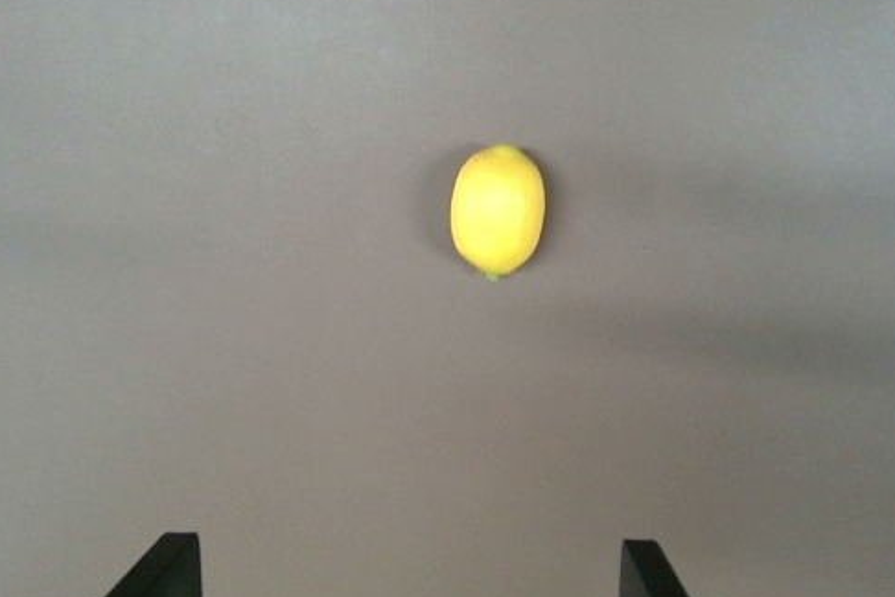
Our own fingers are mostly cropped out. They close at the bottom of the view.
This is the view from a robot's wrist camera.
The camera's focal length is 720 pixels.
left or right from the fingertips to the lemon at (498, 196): right
